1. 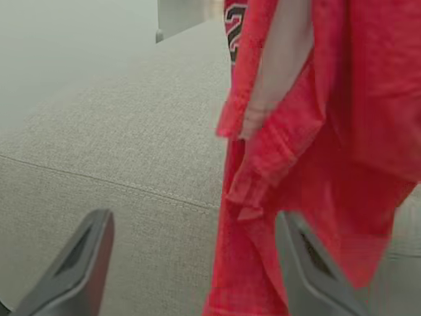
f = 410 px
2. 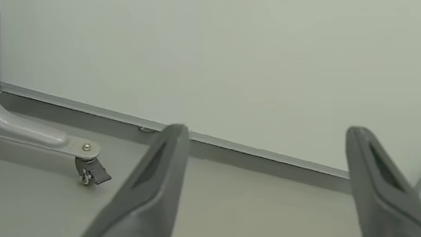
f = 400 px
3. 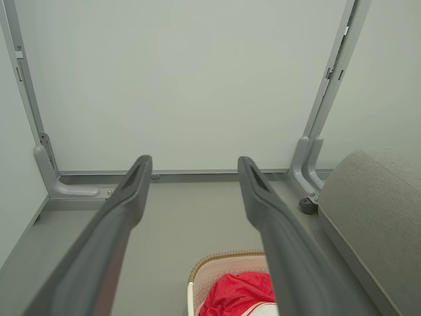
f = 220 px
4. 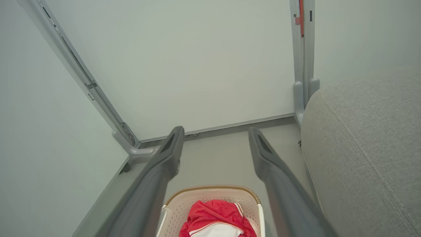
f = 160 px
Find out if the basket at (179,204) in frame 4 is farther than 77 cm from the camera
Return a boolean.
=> false
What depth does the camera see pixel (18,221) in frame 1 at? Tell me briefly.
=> 40.8 cm from the camera.
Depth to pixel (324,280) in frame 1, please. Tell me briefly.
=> The depth is 8.5 cm.
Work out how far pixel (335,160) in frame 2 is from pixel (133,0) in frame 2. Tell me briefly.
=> Somewhere around 53.4 cm.
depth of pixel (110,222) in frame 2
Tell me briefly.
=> Its depth is about 8.1 cm.
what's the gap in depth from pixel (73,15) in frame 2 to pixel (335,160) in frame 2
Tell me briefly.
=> About 13.5 cm.
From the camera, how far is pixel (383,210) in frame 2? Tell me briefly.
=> Maybe 7.9 cm.
